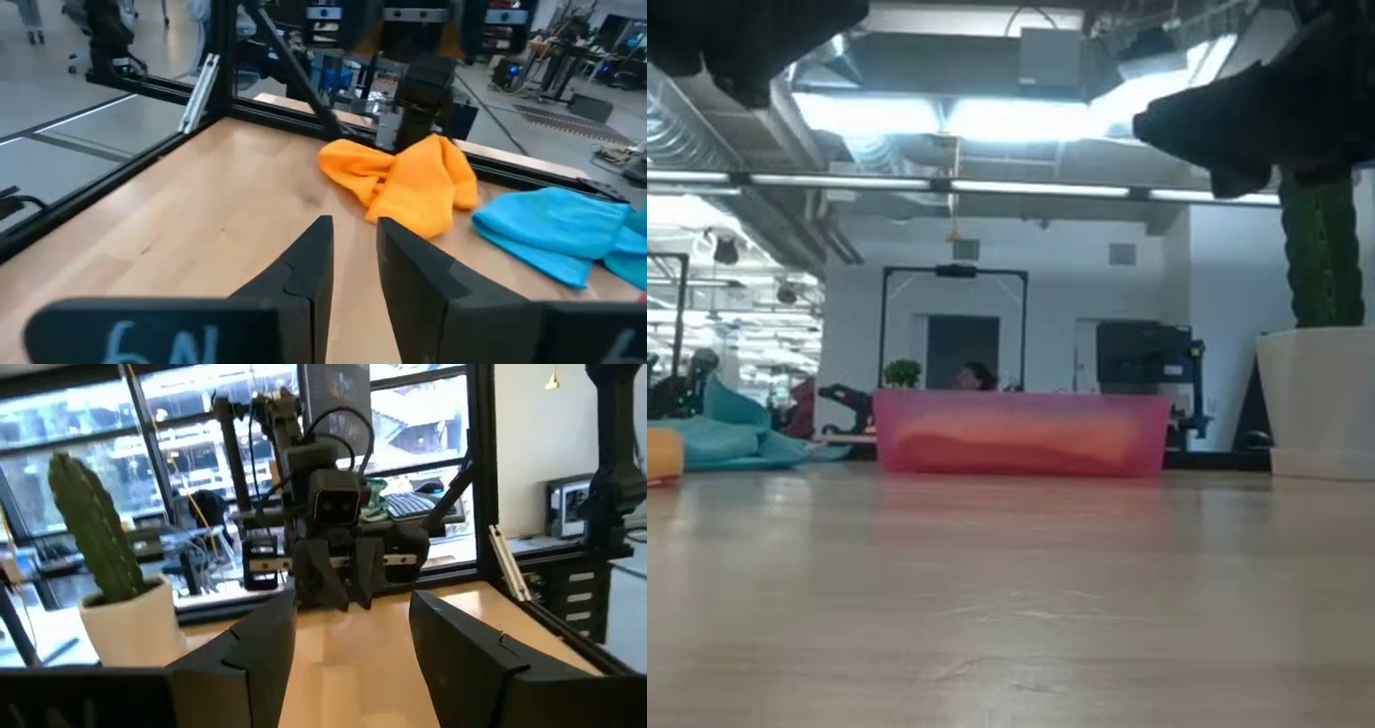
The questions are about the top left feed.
What's the range from the camera to the spot at column 58, row 118, in cm?
208.2 cm
What's the range from the camera to the orange towel at column 405, row 180, in cm?
45.8 cm
What's the range from the camera to the spot at column 26, row 123, in cm?
196.2 cm
